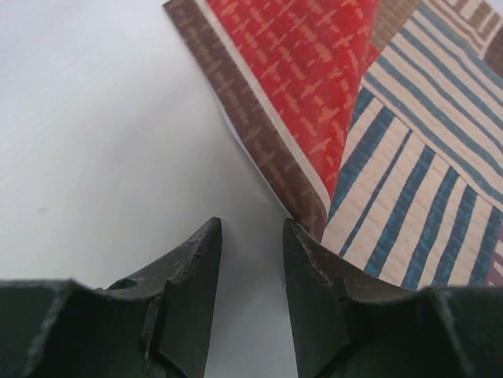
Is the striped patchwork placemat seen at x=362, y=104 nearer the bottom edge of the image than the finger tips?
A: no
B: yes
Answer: A
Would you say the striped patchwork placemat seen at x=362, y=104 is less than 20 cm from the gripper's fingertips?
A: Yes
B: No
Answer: A
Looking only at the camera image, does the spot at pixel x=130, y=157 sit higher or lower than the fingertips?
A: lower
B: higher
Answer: B
